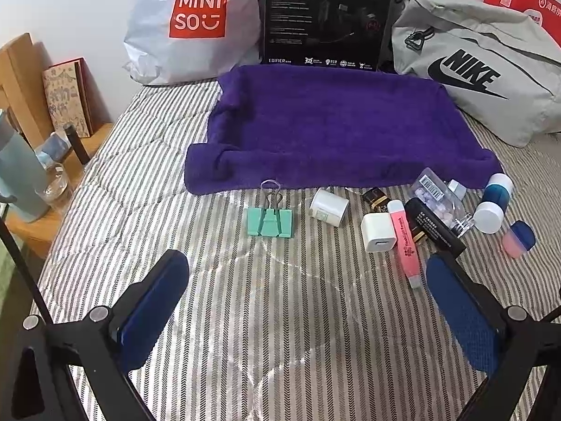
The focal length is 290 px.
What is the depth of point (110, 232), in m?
0.239
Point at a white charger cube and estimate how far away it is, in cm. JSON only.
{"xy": [378, 232], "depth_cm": 24.1}
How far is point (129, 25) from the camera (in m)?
0.356
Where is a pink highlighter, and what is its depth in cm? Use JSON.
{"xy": [406, 247], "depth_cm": 24.0}
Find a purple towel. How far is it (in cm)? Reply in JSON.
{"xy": [293, 126], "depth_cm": 36.6}
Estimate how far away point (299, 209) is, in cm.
28.2
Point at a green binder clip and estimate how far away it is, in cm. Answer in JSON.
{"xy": [267, 220], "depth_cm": 25.5}
